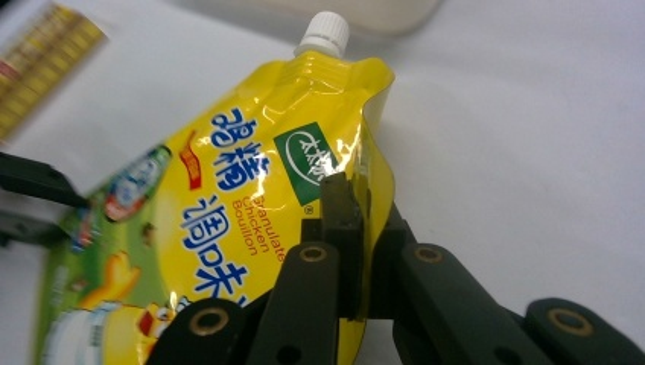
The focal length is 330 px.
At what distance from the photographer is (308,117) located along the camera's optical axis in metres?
0.121

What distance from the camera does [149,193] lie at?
137 millimetres

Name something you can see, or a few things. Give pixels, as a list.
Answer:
- white cap (324,31)

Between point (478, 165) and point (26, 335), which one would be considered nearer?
point (478, 165)

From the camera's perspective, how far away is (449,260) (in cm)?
7.0

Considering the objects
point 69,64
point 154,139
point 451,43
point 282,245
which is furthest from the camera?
point 69,64

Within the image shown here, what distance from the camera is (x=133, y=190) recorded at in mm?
142

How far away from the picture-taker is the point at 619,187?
112 mm

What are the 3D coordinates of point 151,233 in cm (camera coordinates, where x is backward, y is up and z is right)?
(-12.8, -1.9, -6.6)

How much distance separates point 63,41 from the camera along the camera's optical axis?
250mm

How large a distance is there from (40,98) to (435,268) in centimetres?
29.0

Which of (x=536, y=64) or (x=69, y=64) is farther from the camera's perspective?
(x=69, y=64)

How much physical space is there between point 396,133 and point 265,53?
0.094 m

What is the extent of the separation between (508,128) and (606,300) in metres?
0.067

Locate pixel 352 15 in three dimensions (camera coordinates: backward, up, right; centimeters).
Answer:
(-17.7, 9.0, 1.7)

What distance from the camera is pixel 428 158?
0.135m

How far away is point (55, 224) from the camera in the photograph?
158mm

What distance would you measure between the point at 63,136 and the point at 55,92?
4.6 centimetres
